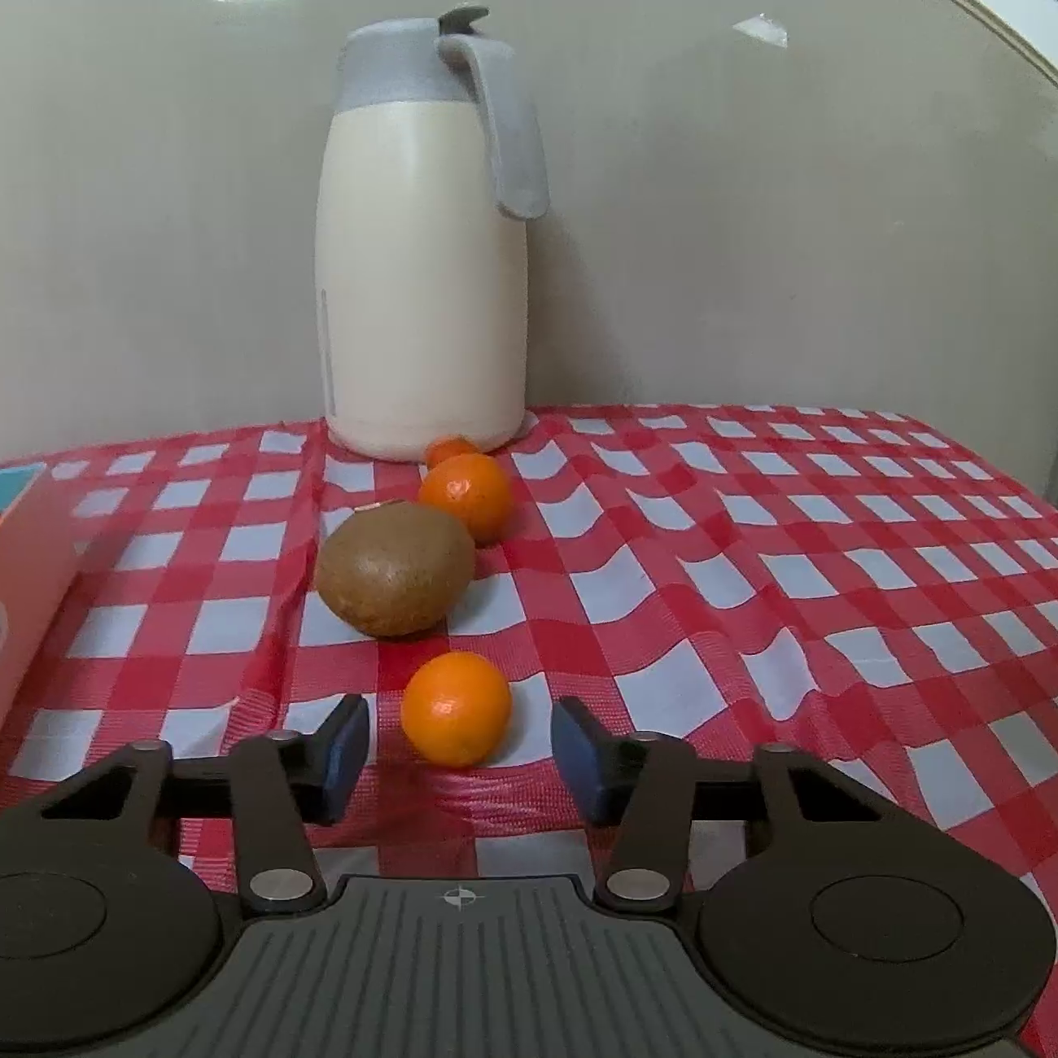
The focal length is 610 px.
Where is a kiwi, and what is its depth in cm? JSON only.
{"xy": [395, 567], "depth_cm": 20.7}
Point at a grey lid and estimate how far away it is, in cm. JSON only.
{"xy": [400, 60], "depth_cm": 24.0}
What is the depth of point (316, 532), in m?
0.283
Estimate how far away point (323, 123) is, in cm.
35.3
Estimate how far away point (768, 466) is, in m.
0.359
